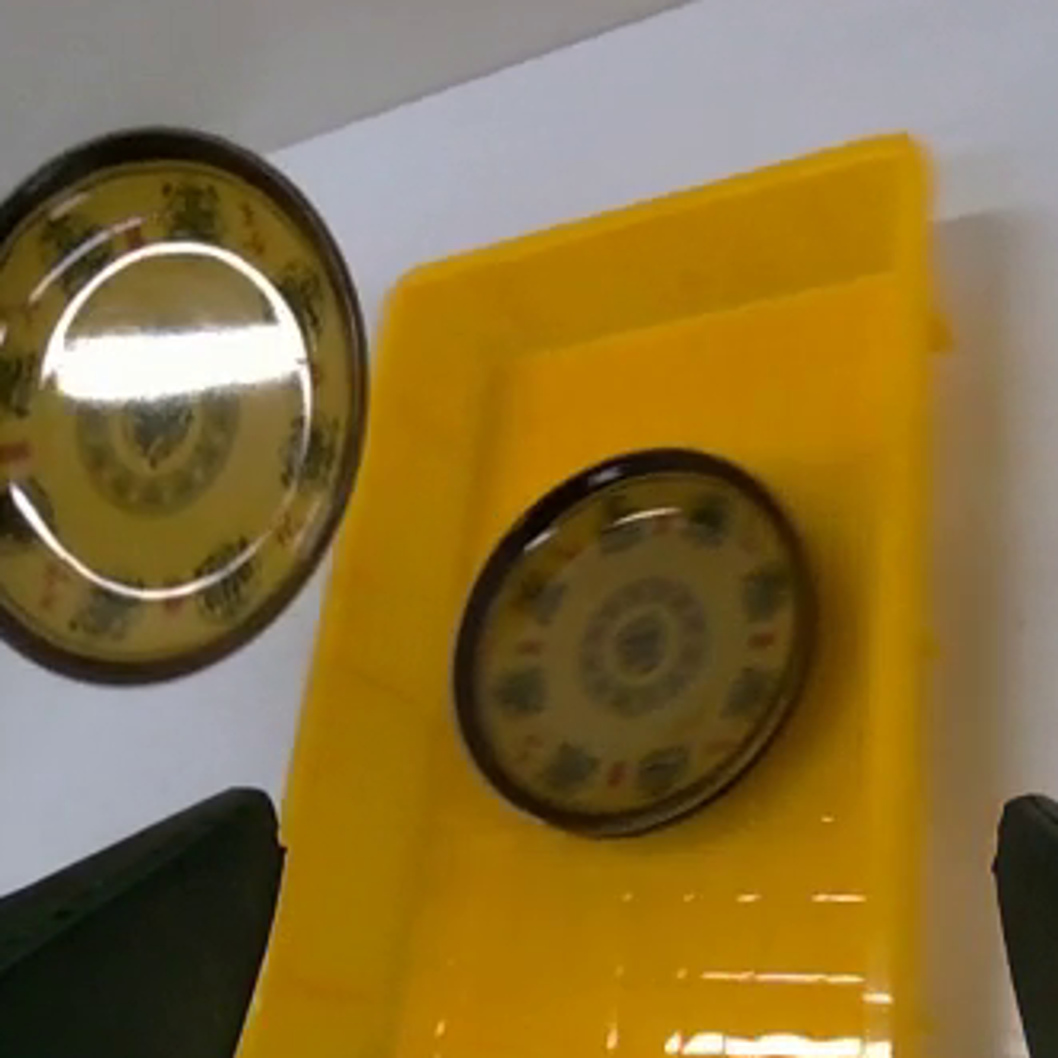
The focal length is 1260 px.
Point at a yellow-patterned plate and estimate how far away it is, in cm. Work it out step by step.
Pixel: (145, 369)
Endpoints: (142, 132), (142, 679)
Size in pixels = 679 - 132 = 547 px
Real size ≈ 14.5 cm
Depth = focal length × real size / size in pixels = 1260 × 14.5 / 547 = 33.4 cm
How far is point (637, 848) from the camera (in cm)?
46.7
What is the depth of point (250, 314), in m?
0.33
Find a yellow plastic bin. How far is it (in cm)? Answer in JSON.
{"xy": [656, 1030], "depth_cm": 43.7}
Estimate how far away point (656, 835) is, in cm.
46.5
